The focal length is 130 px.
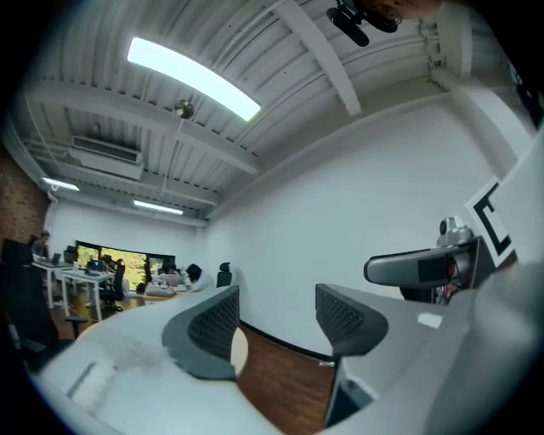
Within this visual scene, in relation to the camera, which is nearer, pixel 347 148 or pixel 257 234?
pixel 347 148

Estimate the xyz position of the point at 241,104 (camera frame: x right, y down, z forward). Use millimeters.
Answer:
(-267, -903, 777)

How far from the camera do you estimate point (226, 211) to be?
2.883 metres

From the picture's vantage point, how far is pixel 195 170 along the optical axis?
7.271ft

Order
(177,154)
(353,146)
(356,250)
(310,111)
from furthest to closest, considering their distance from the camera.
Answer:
1. (177,154)
2. (310,111)
3. (353,146)
4. (356,250)

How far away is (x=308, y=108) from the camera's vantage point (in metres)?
1.274

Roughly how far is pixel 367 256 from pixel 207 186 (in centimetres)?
322.1

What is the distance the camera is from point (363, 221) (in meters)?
1.033

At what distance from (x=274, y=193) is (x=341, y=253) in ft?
3.994

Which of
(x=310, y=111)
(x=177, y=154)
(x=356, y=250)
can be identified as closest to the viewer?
(x=356, y=250)

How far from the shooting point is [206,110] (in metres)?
1.195

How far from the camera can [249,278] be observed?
1.941m

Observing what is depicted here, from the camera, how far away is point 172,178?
7.571ft

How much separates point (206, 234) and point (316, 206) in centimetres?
340.5

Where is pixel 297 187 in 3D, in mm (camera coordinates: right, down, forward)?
(276, -421, 1600)

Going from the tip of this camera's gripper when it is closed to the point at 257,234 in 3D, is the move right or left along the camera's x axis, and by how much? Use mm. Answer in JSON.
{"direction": "left", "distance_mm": 292}

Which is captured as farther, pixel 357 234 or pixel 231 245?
pixel 231 245

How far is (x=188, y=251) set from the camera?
3.741 m

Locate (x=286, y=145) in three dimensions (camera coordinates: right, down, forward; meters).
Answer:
(0.152, -1.080, 1.701)

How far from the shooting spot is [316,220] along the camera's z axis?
135.1 centimetres

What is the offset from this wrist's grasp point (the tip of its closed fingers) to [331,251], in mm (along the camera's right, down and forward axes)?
(535, 257, 1073)

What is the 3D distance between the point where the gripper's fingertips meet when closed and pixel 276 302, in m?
1.723

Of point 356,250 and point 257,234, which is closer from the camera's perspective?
point 356,250

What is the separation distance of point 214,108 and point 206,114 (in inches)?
5.48

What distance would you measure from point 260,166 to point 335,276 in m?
1.905

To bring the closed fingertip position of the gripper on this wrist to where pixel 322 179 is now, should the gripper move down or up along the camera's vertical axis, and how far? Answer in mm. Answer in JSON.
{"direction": "up", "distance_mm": 514}

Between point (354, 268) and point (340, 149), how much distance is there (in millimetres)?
1253
